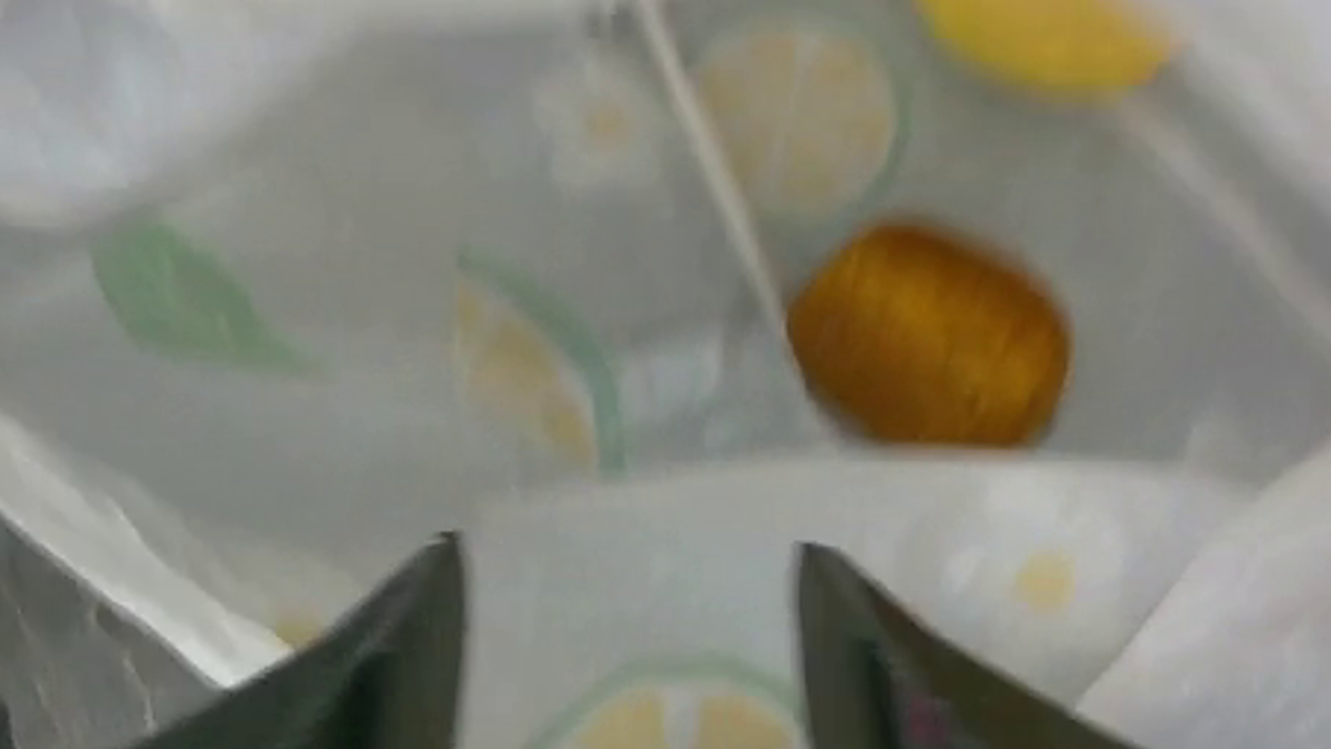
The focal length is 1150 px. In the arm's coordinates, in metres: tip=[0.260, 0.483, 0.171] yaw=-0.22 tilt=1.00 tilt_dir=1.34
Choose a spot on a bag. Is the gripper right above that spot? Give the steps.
Bag: at (530, 54)
Spot straight below the gripper: (622, 575)
Gap right in the image ≈ -0.024 m
Gap up in the image ≈ 0.141 m
Image right, in the arm's axes = (cos(yaw), sin(yaw)) = (cos(-0.22), sin(-0.22)) = (0.976, -0.218)
Image up, in the arm's axes = (-sin(yaw), cos(yaw)) = (0.218, 0.976)
Move = gap right * image right + gap up * image up = -0.024 * (0.976, -0.218) + 0.141 * (0.218, 0.976) = (0.007, 0.143) m
New position = tip + move = (0.260, 0.483) + (0.007, 0.143) = (0.267, 0.626) m
Distance to move = sqrt(0.007^2 + 0.143^2) = 0.143 m
Lined up (within 0.02 m)? 0.143 >= 0.02, so no
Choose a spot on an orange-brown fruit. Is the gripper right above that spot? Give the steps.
Orange-brown fruit: at (929, 339)
Spot straight below the gripper: (622, 575)
Gap right in the image ≈ 0.077 m
Gap up in the image ≈ 0.058 m
Image right, in the arm's axes = (cos(yaw), sin(yaw)) = (cos(-0.22), sin(-0.22)) = (0.976, -0.218)
Image up, in the arm's axes = (-sin(yaw), cos(yaw)) = (0.218, 0.976)
Move = gap right * image right + gap up * image up = 0.077 * (0.976, -0.218) + 0.058 * (0.218, 0.976) = (0.088, 0.040) m
New position = tip + move = (0.260, 0.483) + (0.088, 0.040) = (0.348, 0.523) m
Distance to move = sqrt(0.088^2 + 0.040^2) = 0.097 m
Lined up (within 0.02 m)? 0.097 >= 0.02, so no
